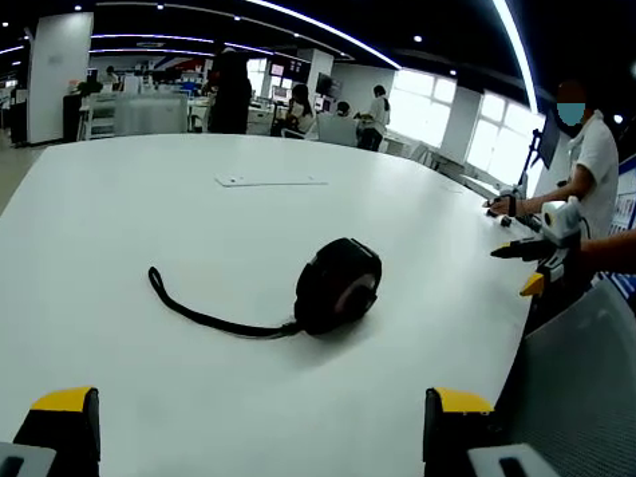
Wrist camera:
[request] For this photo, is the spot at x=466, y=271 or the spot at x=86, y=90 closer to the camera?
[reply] The spot at x=466, y=271
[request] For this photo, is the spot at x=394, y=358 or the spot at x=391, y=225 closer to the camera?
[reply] The spot at x=394, y=358
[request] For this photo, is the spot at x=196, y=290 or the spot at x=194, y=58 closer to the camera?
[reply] The spot at x=196, y=290
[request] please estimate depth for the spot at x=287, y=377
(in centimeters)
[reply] 21.3 cm
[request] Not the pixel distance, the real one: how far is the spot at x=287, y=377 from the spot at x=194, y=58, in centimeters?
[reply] 706.1 cm
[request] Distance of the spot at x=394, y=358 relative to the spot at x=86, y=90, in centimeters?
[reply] 366.2 cm
